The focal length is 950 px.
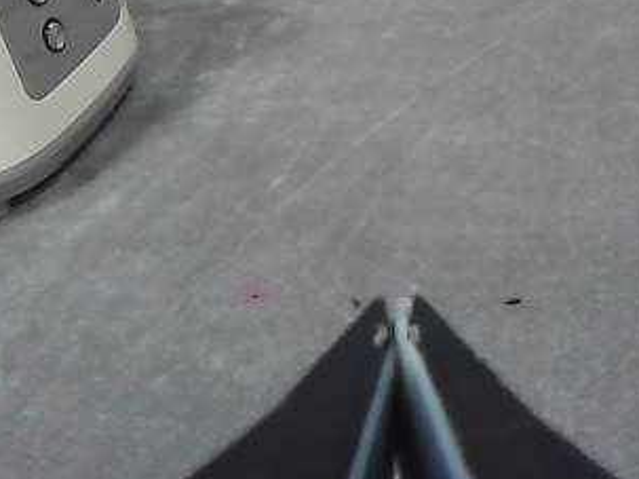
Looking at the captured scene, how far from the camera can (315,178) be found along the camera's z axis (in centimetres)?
38.6

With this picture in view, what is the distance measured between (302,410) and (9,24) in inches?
12.29

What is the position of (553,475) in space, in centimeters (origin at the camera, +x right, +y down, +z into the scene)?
(2.1, 2.1, 8.5)

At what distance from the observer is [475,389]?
0.10 metres

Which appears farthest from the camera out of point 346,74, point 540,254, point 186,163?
point 346,74

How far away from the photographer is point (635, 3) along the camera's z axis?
1.481ft

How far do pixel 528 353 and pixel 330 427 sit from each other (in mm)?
205

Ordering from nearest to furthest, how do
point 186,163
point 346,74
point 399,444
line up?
point 399,444
point 186,163
point 346,74

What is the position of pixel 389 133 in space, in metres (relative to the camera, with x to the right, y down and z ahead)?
(0.029, -0.045, 0.401)

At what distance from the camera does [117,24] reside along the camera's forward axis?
1.437ft

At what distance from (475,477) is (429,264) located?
0.25 meters

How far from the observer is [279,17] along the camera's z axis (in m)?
0.52

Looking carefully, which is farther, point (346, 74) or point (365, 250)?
point (346, 74)

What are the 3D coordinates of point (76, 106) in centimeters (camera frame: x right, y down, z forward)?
(-10.3, -5.7, 41.0)

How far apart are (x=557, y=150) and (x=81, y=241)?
190 mm

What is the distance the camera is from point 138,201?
1.304 ft

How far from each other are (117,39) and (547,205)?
0.21 meters

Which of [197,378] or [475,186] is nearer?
[197,378]

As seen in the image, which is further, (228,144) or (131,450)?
(228,144)

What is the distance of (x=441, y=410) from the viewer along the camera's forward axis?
9.8 cm

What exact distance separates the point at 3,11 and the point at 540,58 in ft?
0.76

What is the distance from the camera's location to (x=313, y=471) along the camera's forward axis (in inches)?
3.42

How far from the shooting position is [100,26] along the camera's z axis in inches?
16.64
